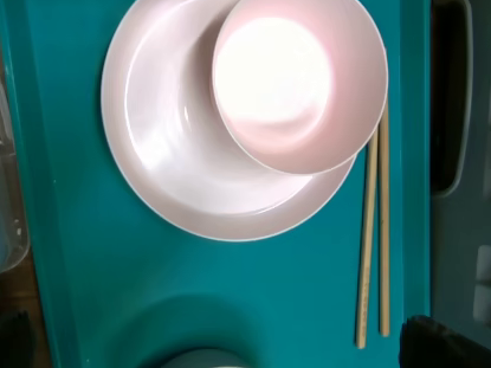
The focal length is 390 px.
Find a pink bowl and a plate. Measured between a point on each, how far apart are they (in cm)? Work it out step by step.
Pink bowl: at (301, 70), depth ~ 28.0 cm
Plate: at (221, 197), depth ~ 27.6 cm
Offset in the image plane ~ 10.9 cm
Depth offset = 28.0 - 27.6 = 0.4 cm
Distance = sqrt(offset in the image plane**2 + depth offset**2) = sqrt(10.9**2 + 0.4**2) = 10.9 cm
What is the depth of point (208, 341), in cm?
29.3
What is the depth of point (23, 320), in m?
0.09
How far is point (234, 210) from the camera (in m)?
0.28
